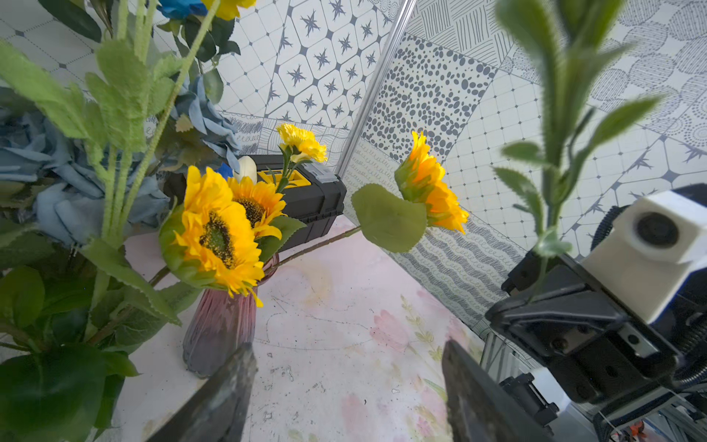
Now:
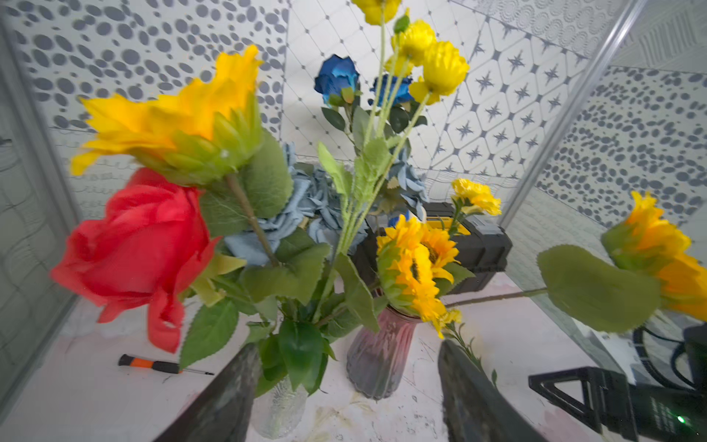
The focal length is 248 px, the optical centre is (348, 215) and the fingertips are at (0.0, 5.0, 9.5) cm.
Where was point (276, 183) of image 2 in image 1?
out of view
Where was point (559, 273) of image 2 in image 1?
[367, 211]
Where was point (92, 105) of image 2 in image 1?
out of view
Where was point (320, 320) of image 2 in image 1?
[98, 333]
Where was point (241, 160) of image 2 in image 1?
out of view
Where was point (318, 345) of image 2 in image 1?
[95, 370]
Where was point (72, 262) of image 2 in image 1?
out of view
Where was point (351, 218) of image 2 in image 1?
[118, 178]
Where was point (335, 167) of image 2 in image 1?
[52, 92]
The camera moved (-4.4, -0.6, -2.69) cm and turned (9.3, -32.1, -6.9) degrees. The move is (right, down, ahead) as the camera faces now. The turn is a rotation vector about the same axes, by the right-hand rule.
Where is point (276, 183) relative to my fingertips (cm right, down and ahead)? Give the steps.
Match in image 1: out of view, so can't triangulate
Estimated depth ≈ 17.4 cm
Right of the camera ≈ -5.0 cm
Down from the camera ≈ -2.0 cm
Offset = (right, down, depth) − fingertips = (-5.0, -2.0, 17.4) − (0.0, 5.0, 9.5) = (-5.0, -7.0, 7.9) cm
Would closing now pinch that exact spot? no
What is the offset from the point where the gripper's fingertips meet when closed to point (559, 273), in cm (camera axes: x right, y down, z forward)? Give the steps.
Match in image 1: (367, 211)
Lens distortion: small
With the camera's turn undone = (367, 211) rotated by (-9.3, 32.1, 6.9) degrees = (530, 270)
Shift in x = 530 − 559 = -29 px
Pixels from centre = 530 − 348 = 182 px
Depth = (focal length × move right − pixels from centre × move ahead) / shift = (248 × (-4.4) − 182 × (-2.69)) / (-29) = (-1091.2 − (-489.58)) / (-29) = -601.62 / (-29) = 20.7 cm
Right of the camera ≈ 17.7 cm
Down from the camera ≈ 4.6 cm
Offset = (right, down, depth) − fingertips = (17.7, 4.6, 20.7) − (0.0, 5.0, 9.5) = (17.7, -0.4, 11.2) cm
Would closing now pinch that exact spot? no
